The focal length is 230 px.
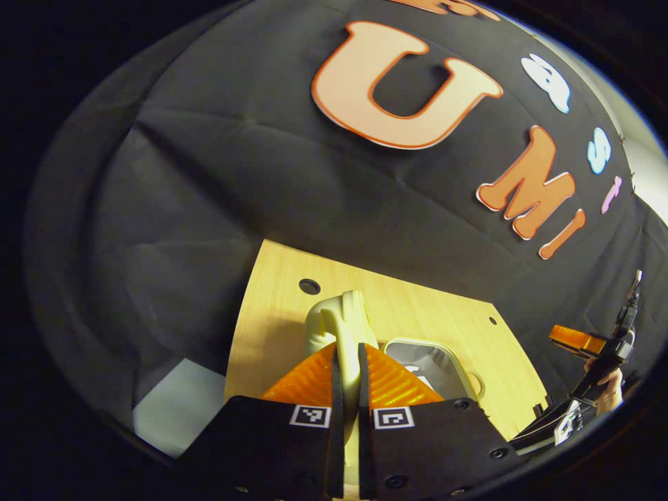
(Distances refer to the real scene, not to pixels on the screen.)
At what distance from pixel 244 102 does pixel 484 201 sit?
61.2cm

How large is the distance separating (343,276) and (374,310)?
0.490 feet

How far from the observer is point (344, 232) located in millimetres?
588

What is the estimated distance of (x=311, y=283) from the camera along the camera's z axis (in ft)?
1.910

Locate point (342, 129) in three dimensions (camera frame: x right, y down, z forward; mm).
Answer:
(11, -271, 381)

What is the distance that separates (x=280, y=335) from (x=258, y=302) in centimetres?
10.0

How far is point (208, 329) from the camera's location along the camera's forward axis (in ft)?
2.246

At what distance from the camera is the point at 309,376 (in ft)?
0.304

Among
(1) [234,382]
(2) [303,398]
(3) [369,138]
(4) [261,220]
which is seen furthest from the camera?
(4) [261,220]

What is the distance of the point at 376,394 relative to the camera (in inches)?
3.05

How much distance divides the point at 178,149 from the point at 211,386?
1118 millimetres

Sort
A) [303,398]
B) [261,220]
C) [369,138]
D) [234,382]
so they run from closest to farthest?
[303,398] → [234,382] → [369,138] → [261,220]

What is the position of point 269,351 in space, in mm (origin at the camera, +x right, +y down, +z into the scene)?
(-122, 209, 359)

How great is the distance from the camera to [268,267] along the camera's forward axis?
563 millimetres

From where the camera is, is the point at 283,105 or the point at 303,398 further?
the point at 283,105

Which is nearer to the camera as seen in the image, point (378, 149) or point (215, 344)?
point (378, 149)

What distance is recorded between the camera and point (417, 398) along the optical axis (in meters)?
0.070

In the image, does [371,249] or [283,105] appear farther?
[371,249]

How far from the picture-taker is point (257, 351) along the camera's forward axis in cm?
34.8

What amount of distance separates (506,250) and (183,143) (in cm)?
99.5

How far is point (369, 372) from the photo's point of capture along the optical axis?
0.318ft

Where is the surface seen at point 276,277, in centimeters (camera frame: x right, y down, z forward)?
(-14.6, 7.6, 54.8)

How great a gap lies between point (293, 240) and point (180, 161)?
1.283ft
